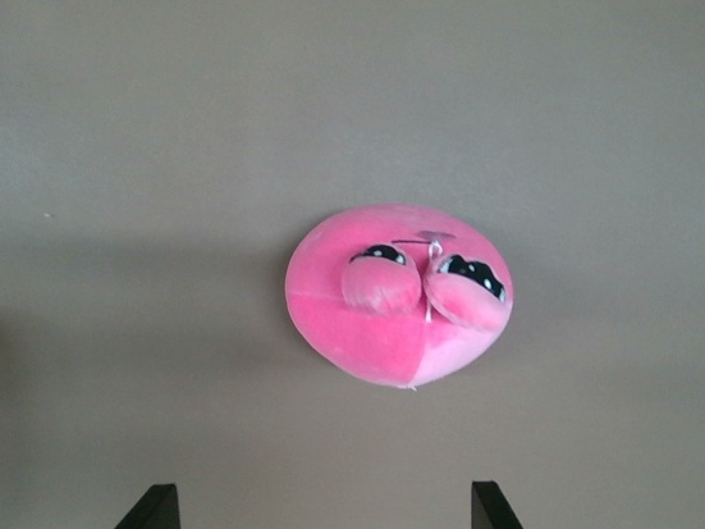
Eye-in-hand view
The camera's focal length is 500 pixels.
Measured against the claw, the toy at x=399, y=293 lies right.
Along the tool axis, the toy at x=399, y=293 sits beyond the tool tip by 0.131 m.
